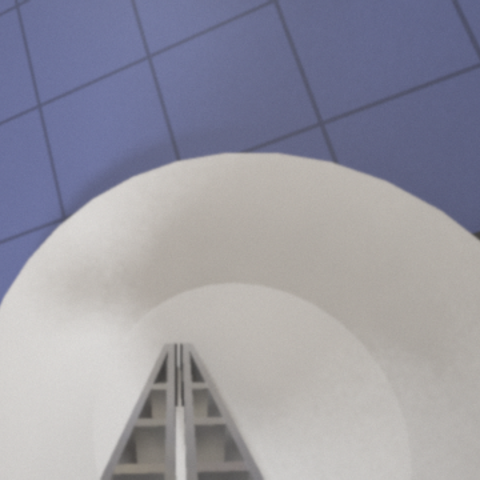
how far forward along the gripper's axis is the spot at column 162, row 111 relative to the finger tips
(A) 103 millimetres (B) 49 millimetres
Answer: B
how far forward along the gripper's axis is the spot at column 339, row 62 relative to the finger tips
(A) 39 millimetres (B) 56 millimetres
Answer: A
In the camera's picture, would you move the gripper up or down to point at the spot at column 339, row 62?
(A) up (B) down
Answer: A
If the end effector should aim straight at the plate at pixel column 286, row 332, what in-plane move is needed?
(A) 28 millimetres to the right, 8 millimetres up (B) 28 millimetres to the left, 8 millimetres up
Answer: A
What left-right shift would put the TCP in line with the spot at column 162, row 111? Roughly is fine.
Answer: 5 millimetres to the left
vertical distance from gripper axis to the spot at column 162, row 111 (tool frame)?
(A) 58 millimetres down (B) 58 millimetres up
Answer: B
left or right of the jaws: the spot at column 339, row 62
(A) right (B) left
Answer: A
